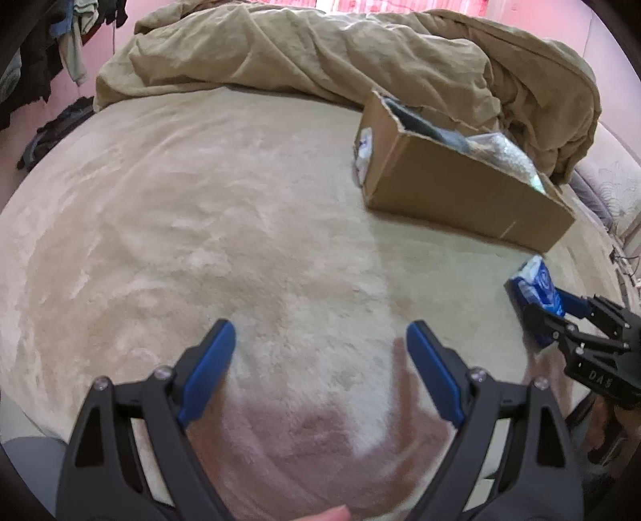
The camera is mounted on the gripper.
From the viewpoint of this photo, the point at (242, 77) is 317 mm away.
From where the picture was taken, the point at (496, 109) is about 304 mm away.
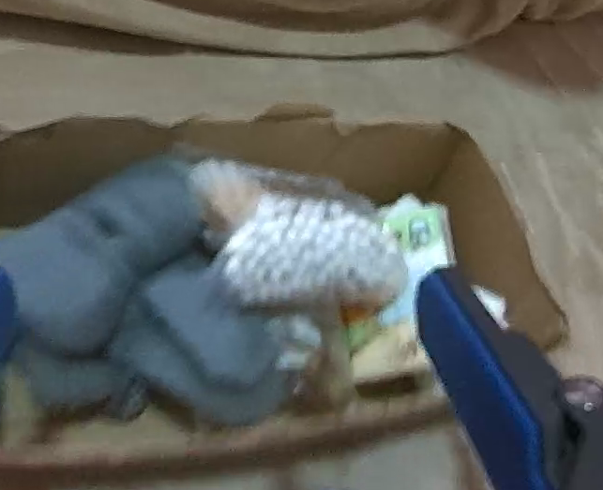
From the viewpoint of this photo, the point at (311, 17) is 362 mm away.
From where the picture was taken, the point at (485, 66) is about 435 mm away.
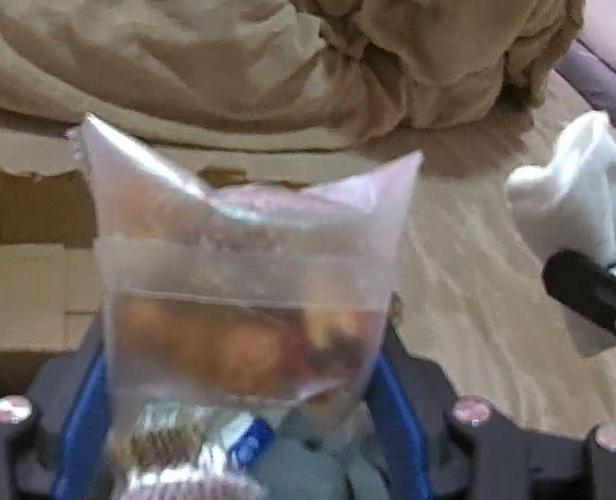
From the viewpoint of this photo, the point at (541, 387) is 403 mm away.
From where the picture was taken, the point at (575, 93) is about 1120 mm away.
